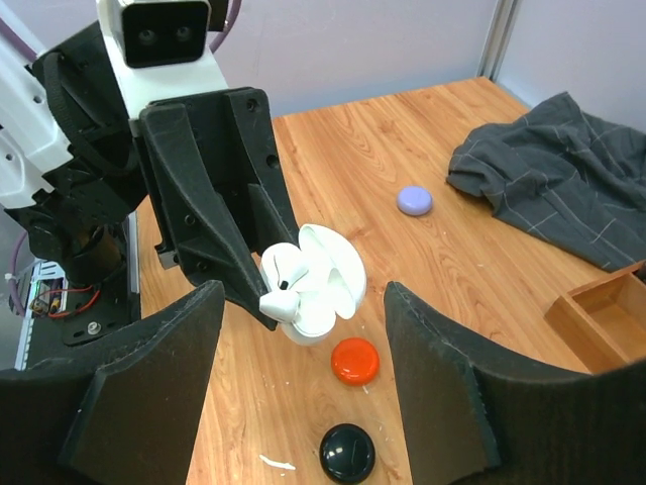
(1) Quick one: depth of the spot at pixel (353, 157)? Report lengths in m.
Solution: 0.643 m
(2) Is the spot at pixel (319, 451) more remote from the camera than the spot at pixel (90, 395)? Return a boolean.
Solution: true
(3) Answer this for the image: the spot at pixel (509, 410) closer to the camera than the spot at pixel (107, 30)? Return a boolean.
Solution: true
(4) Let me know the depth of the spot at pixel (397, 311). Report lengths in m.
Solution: 0.127 m
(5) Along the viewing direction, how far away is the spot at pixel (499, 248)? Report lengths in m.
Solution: 0.509 m
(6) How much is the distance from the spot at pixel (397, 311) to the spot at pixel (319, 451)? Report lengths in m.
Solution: 0.273 m
